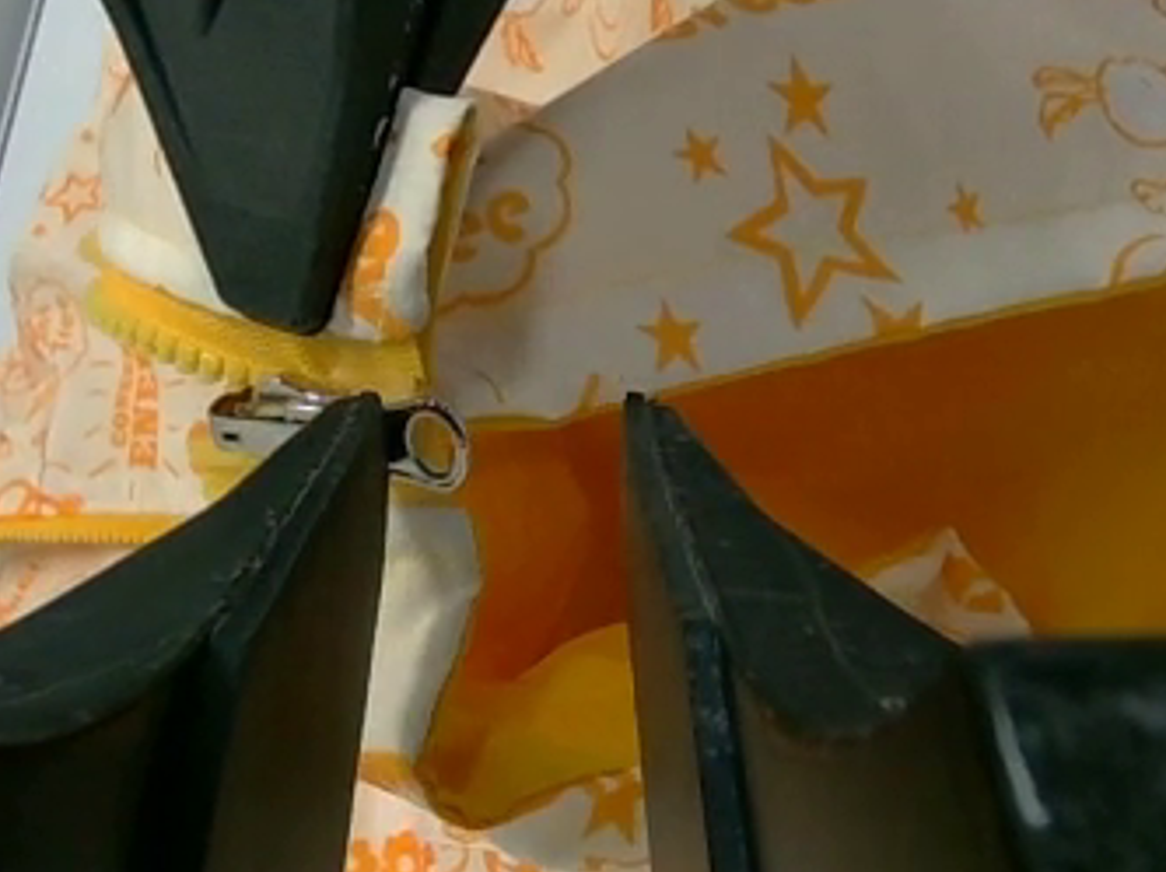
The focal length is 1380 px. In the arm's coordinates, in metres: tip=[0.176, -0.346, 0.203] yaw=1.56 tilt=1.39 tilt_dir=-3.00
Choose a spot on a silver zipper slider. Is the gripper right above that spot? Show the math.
Silver zipper slider: pixel (428, 446)
Going straight down, the gripper lands at: (1151, 663)
Offset right in the image: about -0.010 m
Offset up in the image: about 0.001 m
Image right, in the arm's axes = (cos(yaw), sin(yaw)) = (cos(1.56), sin(1.56)) = (0.011, 1.000)
Image up, in the arm's axes = (-sin(yaw), cos(yaw)) = (-1.000, 0.011)
Move = offset right * image right + offset up * image up = -0.010 * (0.011, 1.000) + 0.001 * (-1.000, 0.011) = (-0.001, -0.010) m
Target = tip + move = (0.176, -0.346) + (-0.001, -0.010) = (0.175, -0.356) m
Length of the move = sqrt((-0.001)^2 + (-0.010)^2) = 0.010 m
Lined up (within 0.02 m)? 0.010 < 0.02, so yes
